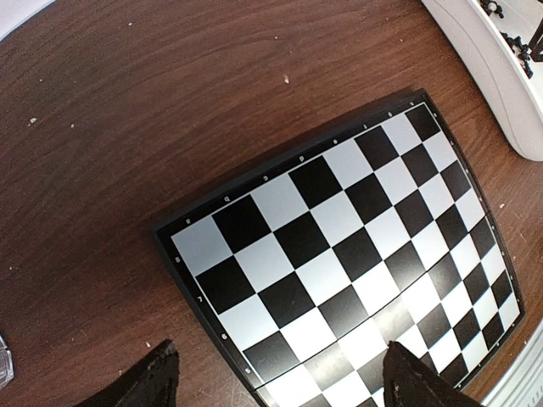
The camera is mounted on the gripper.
Query: Estimate depth: the spot at pixel (497,217). Answer in inches.
Result: 10.0 in
Query: Of the spot at pixel (79,249) and the spot at pixel (495,164), which one is farther from the camera?
Result: The spot at pixel (495,164)
Query: what's the real distance the spot at pixel (494,293) to the spot at pixel (107,192)
Answer in inches.
Result: 14.5 in
Query: how far the spot at pixel (495,164) from the spot at pixel (202,333)
Answer in inches.
Result: 13.7 in
Query: The spot at pixel (322,397) — depth? Answer in inches.
Result: 7.4 in
Query: Quick check: how far is the spot at pixel (497,217) from the spot at pixel (322,397)? Answer in inches.
Result: 10.2 in
Query: How far back from the lens is the spot at pixel (494,293)? Answer in inches.
Result: 8.8 in
